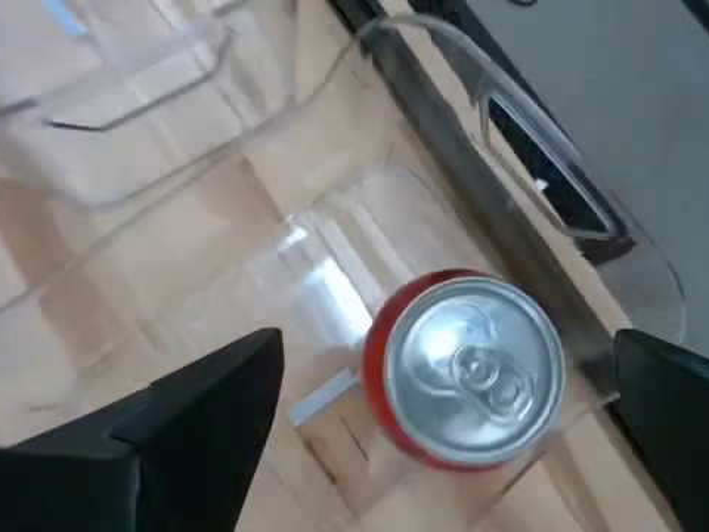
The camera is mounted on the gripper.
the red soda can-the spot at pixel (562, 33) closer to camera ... red soda can
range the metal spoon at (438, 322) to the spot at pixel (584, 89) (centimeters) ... Not in frame.
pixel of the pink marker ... No pink marker in view.
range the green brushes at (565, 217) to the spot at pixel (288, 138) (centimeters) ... Green brushes not found.
